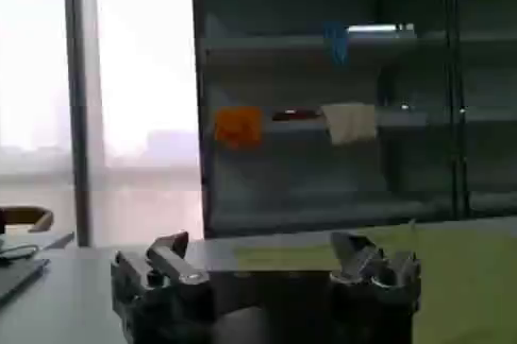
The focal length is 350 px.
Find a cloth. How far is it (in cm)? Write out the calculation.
Position in the image: (350, 118)
Endpoints: (328, 125), (375, 120)
Apparent span = √((375 - 328)² + (125 - 120)²) = 47 px
True span ≈ 19.0 cm
Depth = focal length · true span / apparent span = 350 · 19.0 / 47 = 141.5 cm
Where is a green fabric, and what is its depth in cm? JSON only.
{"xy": [497, 284], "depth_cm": 46.9}
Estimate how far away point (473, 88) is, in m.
1.785
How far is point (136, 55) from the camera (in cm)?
189.6
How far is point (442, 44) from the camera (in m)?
1.308
